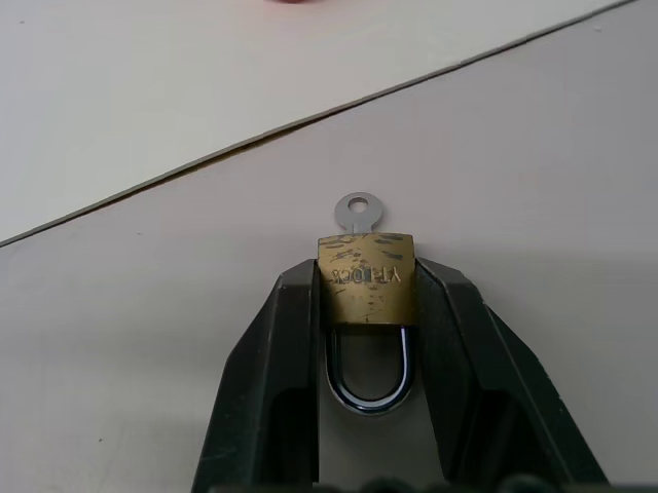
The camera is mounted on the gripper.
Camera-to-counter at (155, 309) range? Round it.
about 10 cm

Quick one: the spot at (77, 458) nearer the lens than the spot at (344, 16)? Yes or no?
yes

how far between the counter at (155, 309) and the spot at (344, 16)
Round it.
about 12 cm

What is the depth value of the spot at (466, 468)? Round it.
about 7 cm

